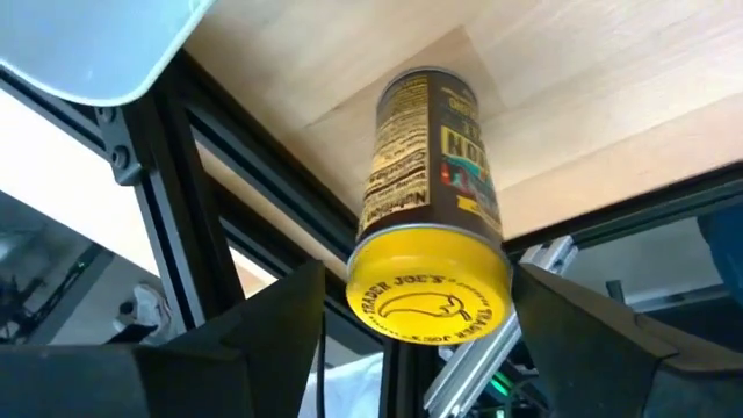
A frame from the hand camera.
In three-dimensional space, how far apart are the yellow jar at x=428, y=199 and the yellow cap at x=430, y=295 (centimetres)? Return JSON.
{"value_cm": 3}
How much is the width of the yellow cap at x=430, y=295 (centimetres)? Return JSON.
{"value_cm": 5}
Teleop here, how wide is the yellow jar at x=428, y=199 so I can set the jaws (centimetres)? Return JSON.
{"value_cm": 5}
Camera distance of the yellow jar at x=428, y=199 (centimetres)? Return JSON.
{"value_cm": 11}
